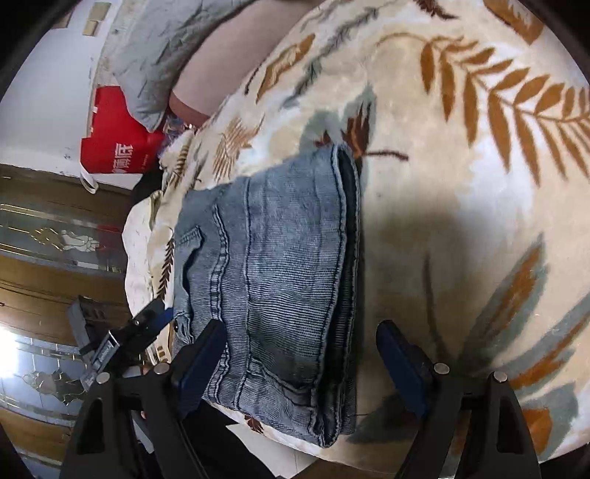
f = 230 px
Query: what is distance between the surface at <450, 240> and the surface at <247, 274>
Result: 4.9 in
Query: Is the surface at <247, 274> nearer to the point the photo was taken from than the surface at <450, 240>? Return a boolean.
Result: false
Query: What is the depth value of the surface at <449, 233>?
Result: 3.7 in
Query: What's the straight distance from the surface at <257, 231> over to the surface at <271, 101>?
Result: 9.1 in
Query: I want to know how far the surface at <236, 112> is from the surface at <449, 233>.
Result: 16.5 in
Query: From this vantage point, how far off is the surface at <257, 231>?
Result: 5.7 in
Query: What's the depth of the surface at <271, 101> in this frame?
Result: 10.1 in
